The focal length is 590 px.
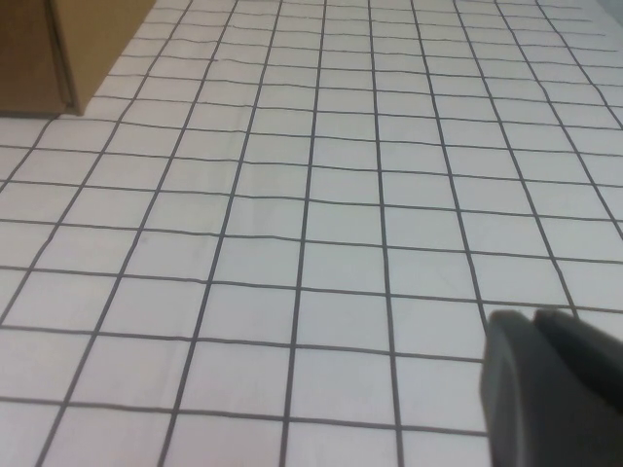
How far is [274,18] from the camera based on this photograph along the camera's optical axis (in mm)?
599

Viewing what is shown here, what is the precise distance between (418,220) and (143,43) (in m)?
0.329

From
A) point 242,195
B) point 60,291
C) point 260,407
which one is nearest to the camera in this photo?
point 260,407

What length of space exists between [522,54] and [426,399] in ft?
1.338

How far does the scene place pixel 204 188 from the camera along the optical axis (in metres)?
0.377

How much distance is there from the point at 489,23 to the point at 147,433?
1.762ft

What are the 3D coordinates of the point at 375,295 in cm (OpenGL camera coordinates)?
(3.8, -2.9, -30.9)

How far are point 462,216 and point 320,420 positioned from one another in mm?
170

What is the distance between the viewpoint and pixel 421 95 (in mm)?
483

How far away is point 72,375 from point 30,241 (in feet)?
0.336

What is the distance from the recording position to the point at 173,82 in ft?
1.593

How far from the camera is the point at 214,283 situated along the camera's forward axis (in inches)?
12.29

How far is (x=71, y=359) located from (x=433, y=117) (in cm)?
31.5

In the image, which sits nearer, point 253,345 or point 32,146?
point 253,345

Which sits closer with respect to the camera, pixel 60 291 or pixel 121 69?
pixel 60 291

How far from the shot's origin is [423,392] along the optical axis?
0.265 metres

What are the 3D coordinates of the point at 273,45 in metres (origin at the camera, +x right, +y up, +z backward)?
(-0.029, 0.182, -0.550)

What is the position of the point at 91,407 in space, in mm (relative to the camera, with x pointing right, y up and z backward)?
(-91, -72, -254)

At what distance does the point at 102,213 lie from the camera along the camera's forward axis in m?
0.354

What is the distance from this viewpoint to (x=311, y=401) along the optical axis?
0.259 m

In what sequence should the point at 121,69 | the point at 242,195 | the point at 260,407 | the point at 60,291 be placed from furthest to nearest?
the point at 121,69 → the point at 242,195 → the point at 60,291 → the point at 260,407

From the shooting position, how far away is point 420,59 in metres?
0.536

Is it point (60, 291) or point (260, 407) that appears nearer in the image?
point (260, 407)
